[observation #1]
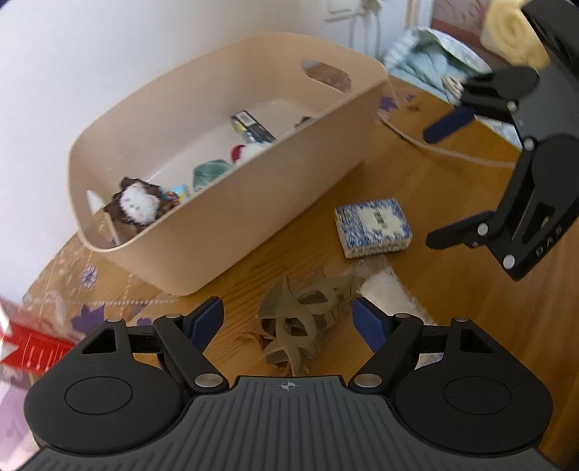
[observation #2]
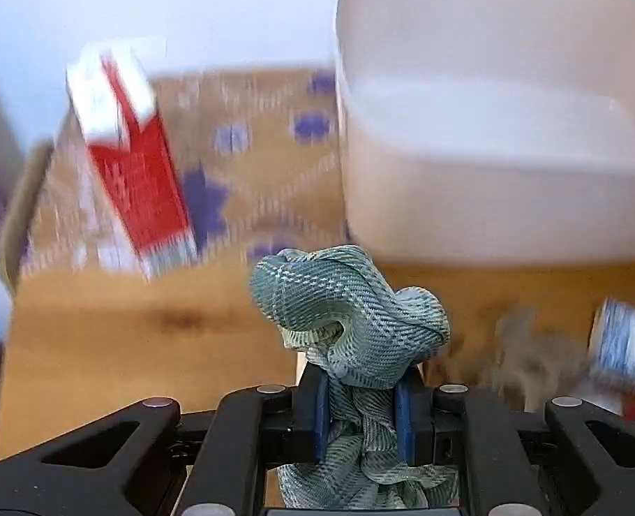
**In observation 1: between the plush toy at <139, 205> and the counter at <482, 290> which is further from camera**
The plush toy.

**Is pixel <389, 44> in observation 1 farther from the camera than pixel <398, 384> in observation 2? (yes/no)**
Yes.

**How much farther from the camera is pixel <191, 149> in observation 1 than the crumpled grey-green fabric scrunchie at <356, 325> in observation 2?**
174mm.

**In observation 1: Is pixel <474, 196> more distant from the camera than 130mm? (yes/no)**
Yes.

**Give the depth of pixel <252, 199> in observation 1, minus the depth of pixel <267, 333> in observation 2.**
-106mm.

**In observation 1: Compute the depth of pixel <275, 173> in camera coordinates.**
Roughly 177mm.

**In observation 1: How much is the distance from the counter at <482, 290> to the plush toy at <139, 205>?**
Roughly 308mm.

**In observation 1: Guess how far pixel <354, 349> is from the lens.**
Roughly 182mm.

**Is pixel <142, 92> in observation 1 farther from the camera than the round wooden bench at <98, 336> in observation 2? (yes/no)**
No.

